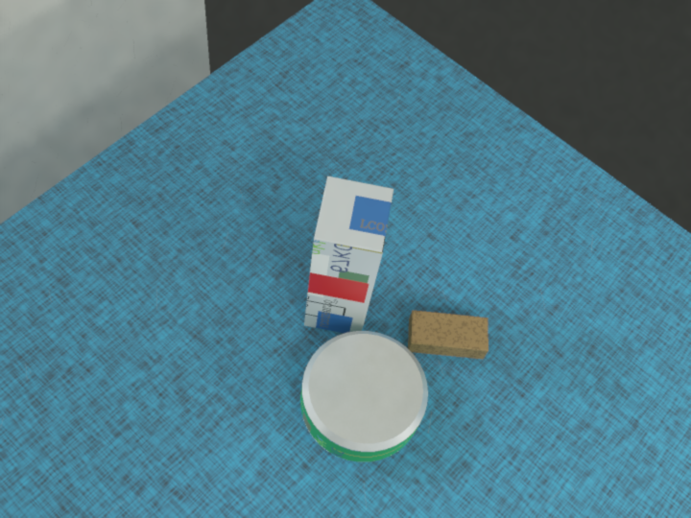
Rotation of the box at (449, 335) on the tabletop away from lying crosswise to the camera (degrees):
4
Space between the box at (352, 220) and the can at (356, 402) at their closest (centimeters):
0.9
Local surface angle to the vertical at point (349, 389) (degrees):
90
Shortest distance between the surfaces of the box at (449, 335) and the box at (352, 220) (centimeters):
3.3
